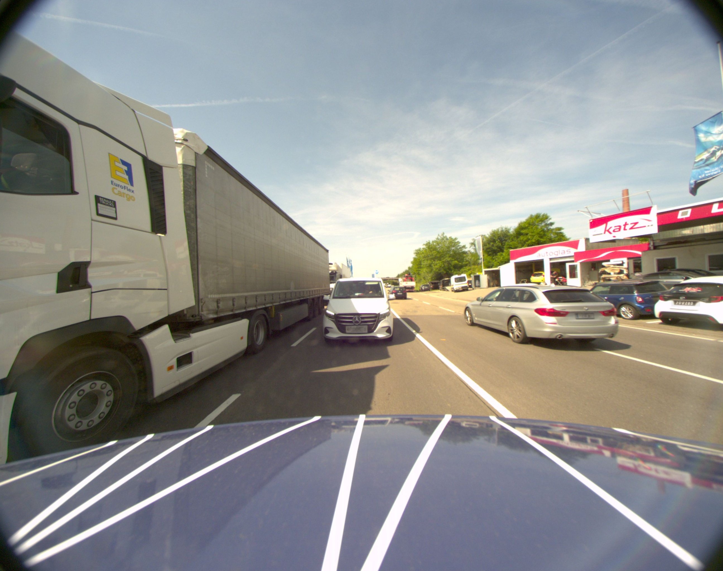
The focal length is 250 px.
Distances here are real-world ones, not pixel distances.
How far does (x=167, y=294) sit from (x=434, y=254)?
190 feet

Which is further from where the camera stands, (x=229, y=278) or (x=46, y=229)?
(x=229, y=278)

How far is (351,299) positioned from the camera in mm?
8414

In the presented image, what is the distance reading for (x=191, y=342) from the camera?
3.84 m

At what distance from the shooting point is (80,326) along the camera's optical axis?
2.32m

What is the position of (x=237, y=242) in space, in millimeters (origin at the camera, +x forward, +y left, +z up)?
(5180, 2565, 932)

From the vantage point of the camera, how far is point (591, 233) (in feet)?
54.8

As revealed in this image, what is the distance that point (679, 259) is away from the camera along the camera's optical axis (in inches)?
700

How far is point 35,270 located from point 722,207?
22.3 metres

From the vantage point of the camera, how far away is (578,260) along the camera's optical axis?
24.2 metres

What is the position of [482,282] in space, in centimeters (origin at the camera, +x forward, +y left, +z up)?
(3688, -1734, 78)

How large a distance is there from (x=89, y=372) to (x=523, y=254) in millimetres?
36489

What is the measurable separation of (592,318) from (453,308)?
41.4 feet

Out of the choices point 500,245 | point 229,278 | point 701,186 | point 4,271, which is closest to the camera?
point 4,271

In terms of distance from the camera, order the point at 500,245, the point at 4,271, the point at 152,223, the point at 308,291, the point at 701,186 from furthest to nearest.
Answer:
the point at 500,245
the point at 701,186
the point at 308,291
the point at 152,223
the point at 4,271

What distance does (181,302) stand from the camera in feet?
11.6

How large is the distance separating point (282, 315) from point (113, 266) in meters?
5.53

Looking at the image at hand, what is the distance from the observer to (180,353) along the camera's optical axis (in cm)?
357

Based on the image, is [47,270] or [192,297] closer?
[47,270]

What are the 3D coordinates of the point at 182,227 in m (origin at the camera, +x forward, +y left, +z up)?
(3.73, 2.66, 0.89)

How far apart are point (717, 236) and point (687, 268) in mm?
2513

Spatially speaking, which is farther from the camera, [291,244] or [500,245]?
[500,245]

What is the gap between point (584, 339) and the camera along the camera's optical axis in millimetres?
4473
